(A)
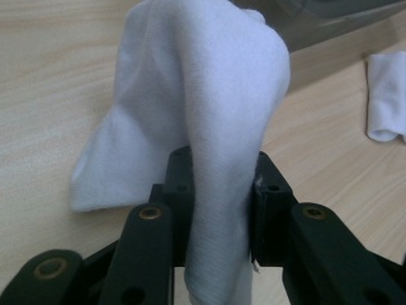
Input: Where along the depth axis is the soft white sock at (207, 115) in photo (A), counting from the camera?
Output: 7.9 centimeters
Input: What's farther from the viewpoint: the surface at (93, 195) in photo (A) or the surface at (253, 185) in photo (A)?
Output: the surface at (93, 195) in photo (A)
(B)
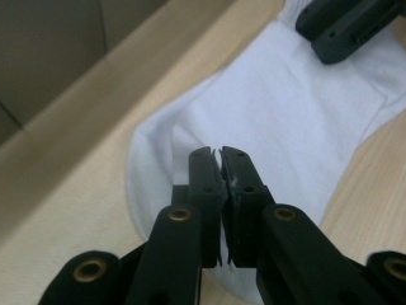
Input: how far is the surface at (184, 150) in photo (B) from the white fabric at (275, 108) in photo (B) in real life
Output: 6.3 centimeters
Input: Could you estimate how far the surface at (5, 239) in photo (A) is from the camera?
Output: 11.8 centimeters
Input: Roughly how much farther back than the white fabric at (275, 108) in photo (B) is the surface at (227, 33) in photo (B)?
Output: 2.3 centimeters
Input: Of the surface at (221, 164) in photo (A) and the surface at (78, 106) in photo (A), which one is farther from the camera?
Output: the surface at (78, 106) in photo (A)
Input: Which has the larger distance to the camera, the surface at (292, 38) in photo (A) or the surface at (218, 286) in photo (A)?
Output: the surface at (292, 38) in photo (A)
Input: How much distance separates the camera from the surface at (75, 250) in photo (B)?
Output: 11.5 centimeters
